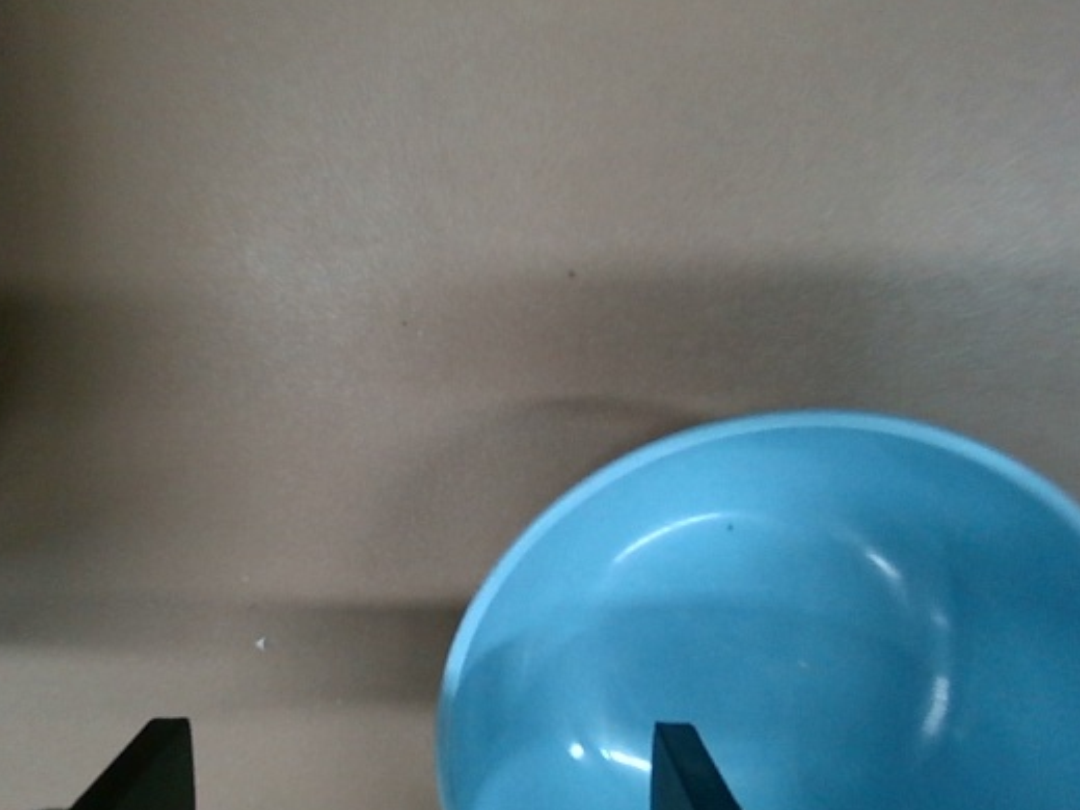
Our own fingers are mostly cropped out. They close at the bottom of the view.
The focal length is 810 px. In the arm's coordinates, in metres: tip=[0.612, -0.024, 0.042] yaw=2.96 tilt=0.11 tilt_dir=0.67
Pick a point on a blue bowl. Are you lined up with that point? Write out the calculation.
Blue bowl: pixel (883, 615)
Going straight down, the gripper lands at: (425, 755)
Offset right in the picture ≈ 0.106 m
Offset up in the picture ≈ 0.021 m
Picture right, in the arm's axes = (cos(yaw), sin(yaw)) = (cos(2.96), sin(2.96)) = (-0.984, 0.181)
Picture up, in the arm's axes = (-sin(yaw), cos(yaw)) = (-0.181, -0.984)
Move = offset right × picture right + offset up × picture up = 0.106 × (-0.984, 0.181) + 0.021 × (-0.181, -0.984) = (-0.108, -0.001) m
Target = tip + move = (0.612, -0.024) + (-0.108, -0.001) = (0.504, -0.025) m
Length of the move = √((-0.108)² + (-0.001)²) = 0.108 m
Lined up (within 0.02 m)? 0.108 ≥ 0.02, so no
